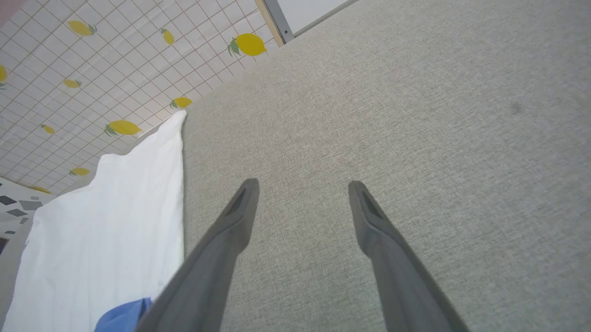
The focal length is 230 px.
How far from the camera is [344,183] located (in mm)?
171

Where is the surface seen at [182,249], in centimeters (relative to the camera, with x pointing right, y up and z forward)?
(-9.9, -7.4, 19.8)

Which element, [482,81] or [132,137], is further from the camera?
[132,137]

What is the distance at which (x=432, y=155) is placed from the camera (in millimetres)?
155

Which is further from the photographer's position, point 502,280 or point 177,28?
point 177,28

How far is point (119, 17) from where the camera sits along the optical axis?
0.63 meters

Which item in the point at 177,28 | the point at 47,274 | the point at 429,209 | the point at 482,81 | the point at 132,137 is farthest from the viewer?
the point at 132,137

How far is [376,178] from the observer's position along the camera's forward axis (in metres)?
0.16

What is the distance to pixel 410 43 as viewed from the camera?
221 millimetres

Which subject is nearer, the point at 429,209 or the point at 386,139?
the point at 429,209

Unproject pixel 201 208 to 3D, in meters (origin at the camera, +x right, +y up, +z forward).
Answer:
(-0.090, -0.042, 0.217)

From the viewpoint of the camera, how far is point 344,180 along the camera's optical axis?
17.2 cm

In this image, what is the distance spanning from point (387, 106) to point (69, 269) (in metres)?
0.39

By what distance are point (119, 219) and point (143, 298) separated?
0.12 metres

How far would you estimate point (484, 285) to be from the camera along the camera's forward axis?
110 mm

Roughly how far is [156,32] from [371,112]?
0.79 m

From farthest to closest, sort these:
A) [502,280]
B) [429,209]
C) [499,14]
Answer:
[499,14]
[429,209]
[502,280]

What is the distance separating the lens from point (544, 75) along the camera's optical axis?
150mm

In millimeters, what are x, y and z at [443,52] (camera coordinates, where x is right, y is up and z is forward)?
(130, 100, 199)

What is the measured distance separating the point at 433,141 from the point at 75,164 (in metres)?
1.32

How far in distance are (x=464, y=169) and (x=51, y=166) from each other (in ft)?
4.58

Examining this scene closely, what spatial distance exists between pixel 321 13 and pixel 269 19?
0.30 meters

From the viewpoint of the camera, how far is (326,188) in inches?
6.87
